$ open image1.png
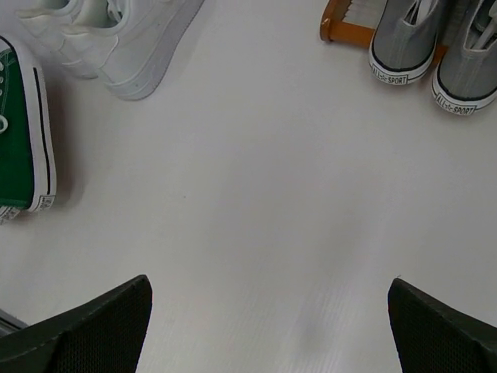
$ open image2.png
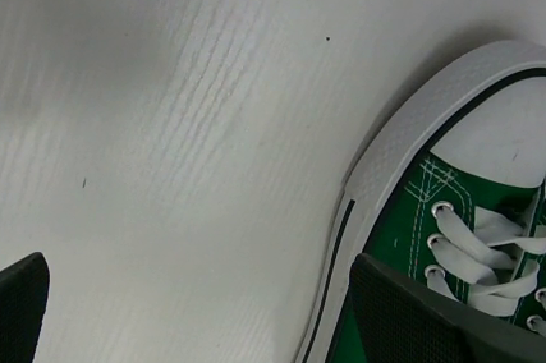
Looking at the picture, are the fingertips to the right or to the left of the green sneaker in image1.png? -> Right.
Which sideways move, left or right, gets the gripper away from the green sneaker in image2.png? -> Left.
